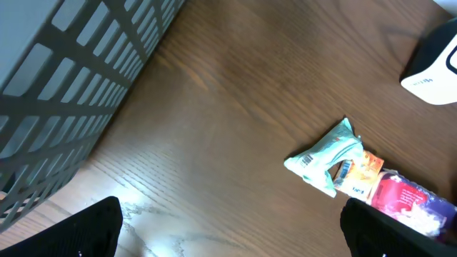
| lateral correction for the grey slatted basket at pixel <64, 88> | Left |
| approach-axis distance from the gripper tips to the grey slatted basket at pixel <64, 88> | 0.072 m |
